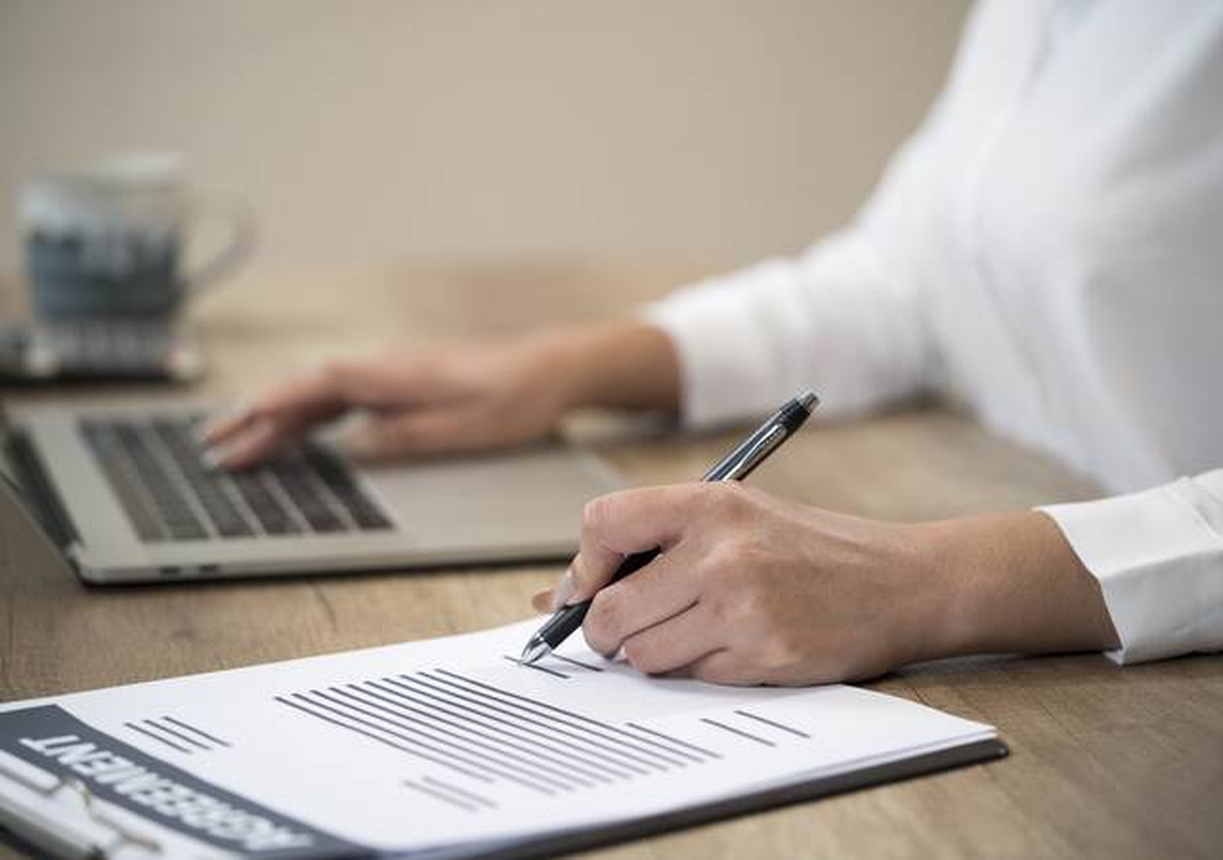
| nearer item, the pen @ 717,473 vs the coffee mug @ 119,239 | the pen |
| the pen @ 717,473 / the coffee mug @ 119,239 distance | 0.561 m |
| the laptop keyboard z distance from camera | 1.057 m |
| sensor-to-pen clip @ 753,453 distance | 0.888 m |
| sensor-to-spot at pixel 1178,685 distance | 0.870 m |
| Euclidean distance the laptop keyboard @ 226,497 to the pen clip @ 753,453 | 0.268 m |
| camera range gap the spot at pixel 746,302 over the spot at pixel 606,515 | 0.435 m |
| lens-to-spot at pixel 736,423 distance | 1.247 m |
